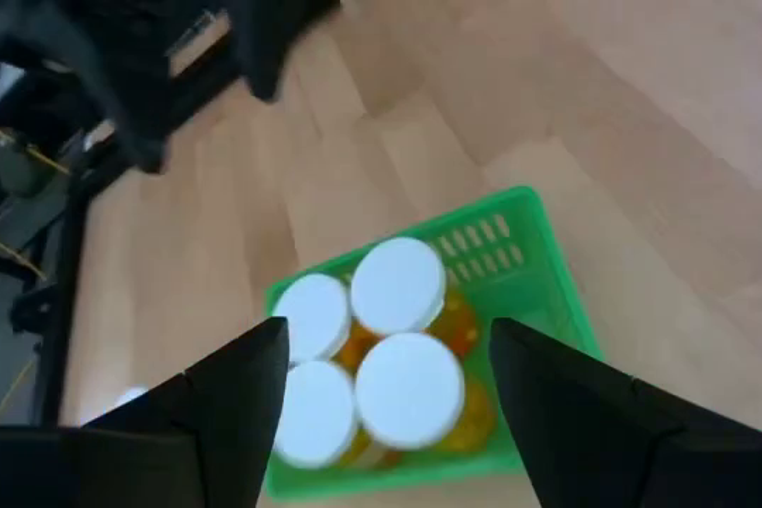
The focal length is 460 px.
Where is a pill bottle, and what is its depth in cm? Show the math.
Location: (323, 439)
Edges: (336, 364), (336, 466)
Apparent size = 466 - 364 = 102 px
True size ~ 4.2 cm
Depth = focal length * true size / apparent size = 460 * 4.2 / 102 = 18.9 cm
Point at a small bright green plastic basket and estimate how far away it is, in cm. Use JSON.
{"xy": [493, 242], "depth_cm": 23.3}
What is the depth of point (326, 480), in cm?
19.9
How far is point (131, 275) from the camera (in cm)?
46.3
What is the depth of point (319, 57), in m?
0.451
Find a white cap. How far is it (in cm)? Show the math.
Location: (408, 387)
Edges: (410, 333), (410, 449)
Apparent size = 449 - 333 = 116 px
True size ~ 4.5 cm
Depth = focal length * true size / apparent size = 460 * 4.5 / 116 = 17.8 cm
